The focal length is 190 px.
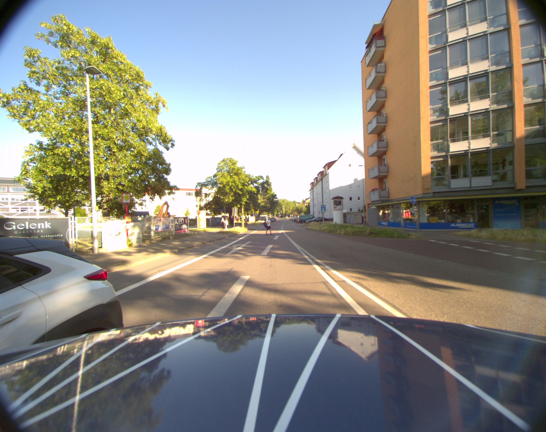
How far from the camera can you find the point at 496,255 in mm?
7827

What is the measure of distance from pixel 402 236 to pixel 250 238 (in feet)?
36.5

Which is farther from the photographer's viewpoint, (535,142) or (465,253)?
(535,142)

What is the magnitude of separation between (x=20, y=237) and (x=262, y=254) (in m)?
9.02

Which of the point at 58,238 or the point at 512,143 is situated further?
the point at 512,143

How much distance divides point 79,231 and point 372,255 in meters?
13.1

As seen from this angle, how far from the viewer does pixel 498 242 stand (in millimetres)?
10457

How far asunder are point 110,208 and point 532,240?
80.6 feet

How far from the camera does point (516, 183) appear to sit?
43.2ft

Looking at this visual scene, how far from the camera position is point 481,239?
38.0 ft

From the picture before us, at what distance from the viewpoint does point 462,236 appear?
1274 centimetres

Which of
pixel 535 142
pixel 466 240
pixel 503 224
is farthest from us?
pixel 503 224

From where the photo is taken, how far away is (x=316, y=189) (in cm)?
6672

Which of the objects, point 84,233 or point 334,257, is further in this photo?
point 84,233

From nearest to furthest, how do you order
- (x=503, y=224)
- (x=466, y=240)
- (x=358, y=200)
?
1. (x=466, y=240)
2. (x=503, y=224)
3. (x=358, y=200)

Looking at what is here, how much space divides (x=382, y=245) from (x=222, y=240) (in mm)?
11609

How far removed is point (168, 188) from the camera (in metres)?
15.0

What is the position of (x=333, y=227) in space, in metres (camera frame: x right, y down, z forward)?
(6.22, 1.01, 20.14)

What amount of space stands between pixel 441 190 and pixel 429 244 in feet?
22.7

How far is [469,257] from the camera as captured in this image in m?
7.78

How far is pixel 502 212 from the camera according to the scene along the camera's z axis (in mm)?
14486

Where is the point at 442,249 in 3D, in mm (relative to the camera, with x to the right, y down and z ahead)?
(7990, 1497, 9125)

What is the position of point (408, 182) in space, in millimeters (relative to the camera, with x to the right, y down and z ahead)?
(12510, -3317, 17885)
